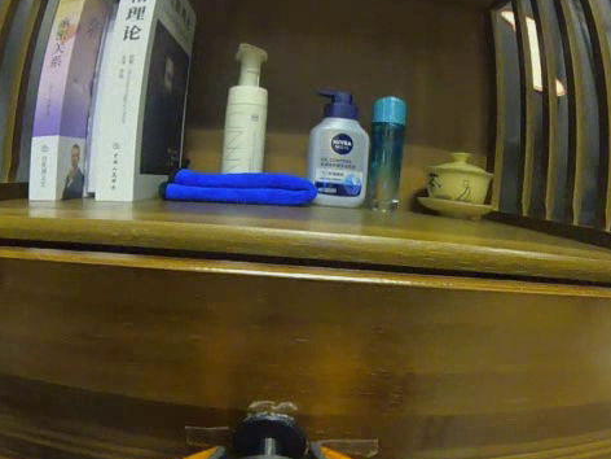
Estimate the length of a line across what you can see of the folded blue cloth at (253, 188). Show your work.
True size ~ 13.5 cm
Endpoints: (165, 184), (316, 192)
Apparent size = sqrt((316 - 165)**2 + (192 - 184)**2) = 151 px
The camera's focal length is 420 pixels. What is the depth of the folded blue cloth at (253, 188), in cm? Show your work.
Depth = focal length * true size / apparent size = 420 * 13.5 / 151 = 37.5 cm
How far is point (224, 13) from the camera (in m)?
0.462
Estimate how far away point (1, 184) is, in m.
0.318
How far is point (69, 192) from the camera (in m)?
0.341
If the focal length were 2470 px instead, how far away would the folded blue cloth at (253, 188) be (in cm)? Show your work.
Depth = focal length * true size / apparent size = 2470 * 13.5 / 151 = 220.8 cm
